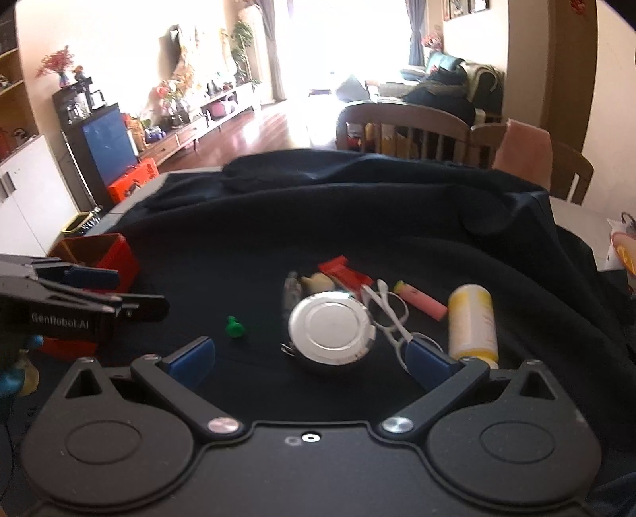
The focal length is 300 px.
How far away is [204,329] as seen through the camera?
0.289 metres

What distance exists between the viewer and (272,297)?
0.309 meters

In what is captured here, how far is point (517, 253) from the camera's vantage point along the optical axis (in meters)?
0.272

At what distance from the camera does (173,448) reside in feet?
0.151

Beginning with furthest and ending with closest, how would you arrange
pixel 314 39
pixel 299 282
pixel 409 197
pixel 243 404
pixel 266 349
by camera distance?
1. pixel 314 39
2. pixel 409 197
3. pixel 299 282
4. pixel 266 349
5. pixel 243 404

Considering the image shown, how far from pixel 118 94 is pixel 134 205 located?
2431 millimetres

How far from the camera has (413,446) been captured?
0.050 m

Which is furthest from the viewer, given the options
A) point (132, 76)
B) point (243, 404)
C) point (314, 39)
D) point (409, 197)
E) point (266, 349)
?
point (314, 39)

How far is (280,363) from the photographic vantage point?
0.253 m

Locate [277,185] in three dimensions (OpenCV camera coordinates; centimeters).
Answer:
(-5.1, -13.0, 42.8)

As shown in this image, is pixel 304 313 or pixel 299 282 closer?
pixel 304 313

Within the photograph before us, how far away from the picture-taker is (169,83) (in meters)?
2.388

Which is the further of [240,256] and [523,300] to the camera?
[240,256]

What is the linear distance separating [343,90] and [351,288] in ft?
7.268

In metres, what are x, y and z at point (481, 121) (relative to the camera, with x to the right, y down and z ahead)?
(0.986, -0.874, 1.356)

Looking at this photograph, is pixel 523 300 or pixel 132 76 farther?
pixel 132 76

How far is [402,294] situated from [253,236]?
0.198 metres

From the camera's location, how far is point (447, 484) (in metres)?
0.038

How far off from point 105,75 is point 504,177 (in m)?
2.905

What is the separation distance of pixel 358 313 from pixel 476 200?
21.2cm

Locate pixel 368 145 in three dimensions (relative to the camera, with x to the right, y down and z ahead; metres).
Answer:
(0.391, -0.867, 1.880)

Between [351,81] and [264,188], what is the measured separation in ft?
6.890

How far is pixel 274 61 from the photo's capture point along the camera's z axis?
3.544 m
